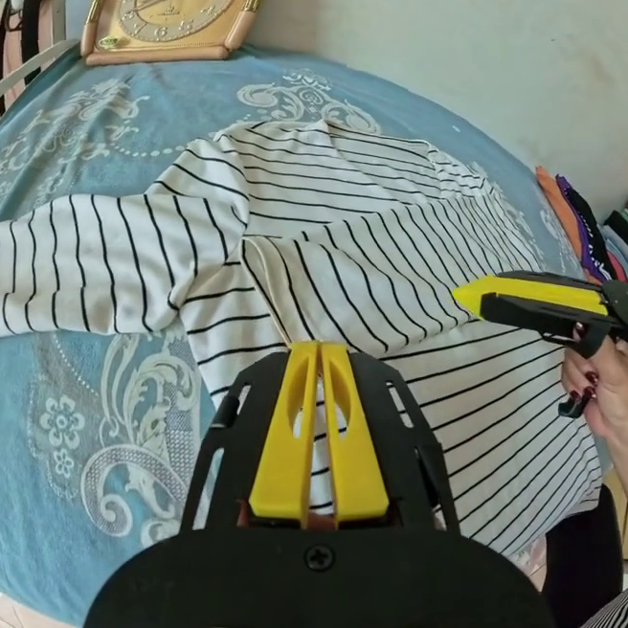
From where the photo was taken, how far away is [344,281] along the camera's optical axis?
14.66 inches

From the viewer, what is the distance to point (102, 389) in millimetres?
233

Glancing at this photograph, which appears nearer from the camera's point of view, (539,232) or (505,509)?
(505,509)

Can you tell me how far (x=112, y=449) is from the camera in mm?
212

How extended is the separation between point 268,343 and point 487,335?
40.1cm

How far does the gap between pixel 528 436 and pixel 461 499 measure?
0.726 feet

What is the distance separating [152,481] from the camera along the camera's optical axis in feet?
0.694

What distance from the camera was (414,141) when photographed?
633 millimetres

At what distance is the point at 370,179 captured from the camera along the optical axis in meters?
0.497

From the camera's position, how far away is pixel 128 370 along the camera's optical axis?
0.250m

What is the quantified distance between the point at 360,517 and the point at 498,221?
82.4 cm

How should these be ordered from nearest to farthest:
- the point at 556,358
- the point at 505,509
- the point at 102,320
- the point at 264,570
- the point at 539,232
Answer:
1. the point at 264,570
2. the point at 102,320
3. the point at 505,509
4. the point at 556,358
5. the point at 539,232

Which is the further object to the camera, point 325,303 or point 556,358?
point 556,358

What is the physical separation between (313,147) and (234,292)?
0.371m

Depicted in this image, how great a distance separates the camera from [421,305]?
0.404 metres

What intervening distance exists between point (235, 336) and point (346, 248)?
21.2 centimetres

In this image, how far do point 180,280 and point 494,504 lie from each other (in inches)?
22.46

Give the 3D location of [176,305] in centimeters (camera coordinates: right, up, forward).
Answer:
(-15.2, 1.3, 28.0)

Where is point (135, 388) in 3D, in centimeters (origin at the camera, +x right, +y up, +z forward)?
(-19.3, -7.3, 24.5)

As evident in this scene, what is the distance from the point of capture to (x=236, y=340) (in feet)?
0.940

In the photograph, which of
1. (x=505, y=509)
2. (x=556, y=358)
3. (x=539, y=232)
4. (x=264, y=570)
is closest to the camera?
(x=264, y=570)

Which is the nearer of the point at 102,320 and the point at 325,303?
the point at 102,320

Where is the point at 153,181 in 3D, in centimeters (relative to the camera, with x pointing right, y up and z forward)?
(-24.7, 21.5, 35.8)
